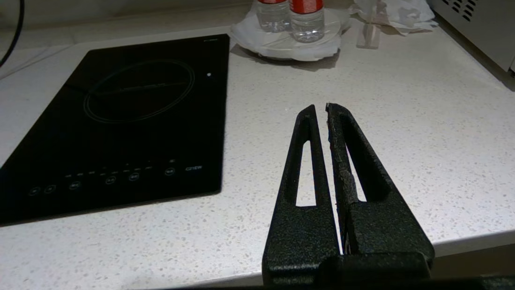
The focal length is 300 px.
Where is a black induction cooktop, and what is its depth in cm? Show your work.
Pixel: (119, 147)
Opposite edges: (21, 141), (224, 110)
Apparent size = √((224 - 21)² + (141 - 110)²) = 205 px
Real size ≈ 31.0 cm
Depth = focal length · real size / apparent size = 300 · 31.0 / 205 = 45.4 cm
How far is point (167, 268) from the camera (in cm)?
31.5
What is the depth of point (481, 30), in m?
0.546
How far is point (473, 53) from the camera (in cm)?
58.7
